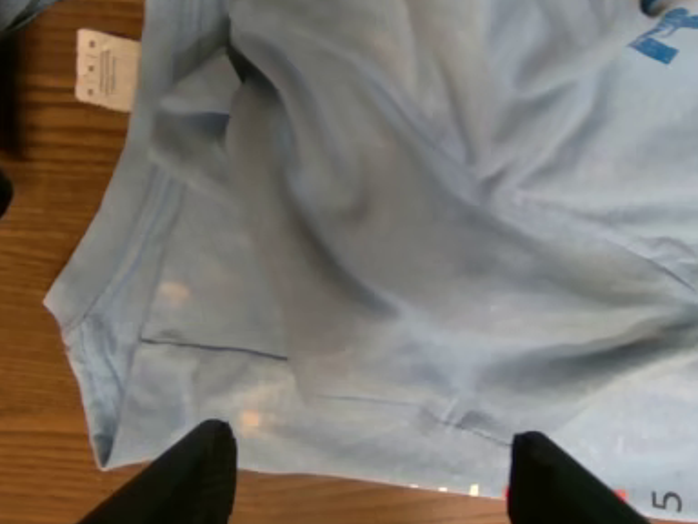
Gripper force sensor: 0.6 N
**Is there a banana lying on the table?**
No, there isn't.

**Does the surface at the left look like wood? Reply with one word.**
Yes

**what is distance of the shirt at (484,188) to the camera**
Approximately 22.1 centimetres.

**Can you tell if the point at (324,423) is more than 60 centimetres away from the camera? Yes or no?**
No.

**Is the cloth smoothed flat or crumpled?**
Crumpled

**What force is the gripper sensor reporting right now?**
0.6 N

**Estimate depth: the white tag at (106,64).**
Roughly 21.6 centimetres from the viewpoint.

